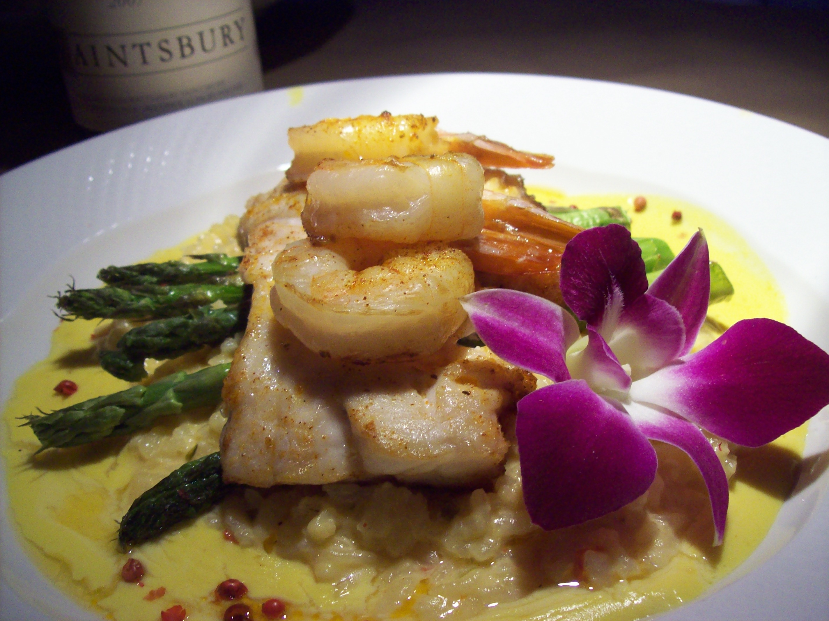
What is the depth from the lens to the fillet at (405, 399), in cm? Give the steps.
Opposite edges: (225, 380), (536, 380)
True span across the view ≈ 7.4 cm
Span in the image = 536 - 225 = 311 px
Focal length ≈ 860 px
Depth = focal length × true span / span in the image = 860 × 7.4 / 311 = 20.5 cm
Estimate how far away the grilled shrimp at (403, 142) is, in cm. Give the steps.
Opposite edges: (289, 169), (552, 156)
True span across the view ≈ 7.2 cm
Span in the image = √((552 - 289)² + (169 - 156)²) = 263 px
Depth = focal length × true span / span in the image = 860 × 7.2 / 263 = 23.5 cm
